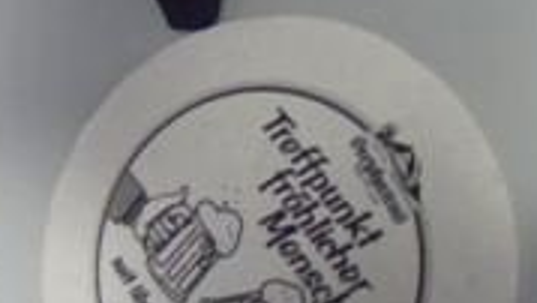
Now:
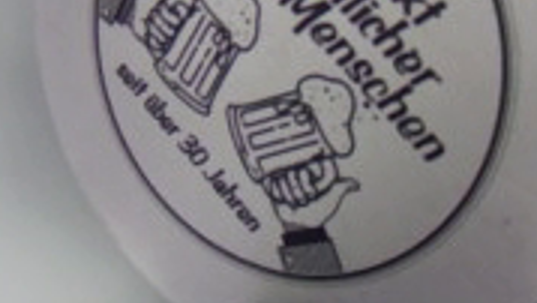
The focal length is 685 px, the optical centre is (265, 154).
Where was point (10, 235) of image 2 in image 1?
out of view
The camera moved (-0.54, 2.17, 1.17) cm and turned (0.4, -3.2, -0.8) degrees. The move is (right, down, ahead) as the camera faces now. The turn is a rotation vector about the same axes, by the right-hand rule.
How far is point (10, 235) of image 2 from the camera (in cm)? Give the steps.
In image 1: out of view, so can't triangulate
Estimated depth ≈ 15.1 cm
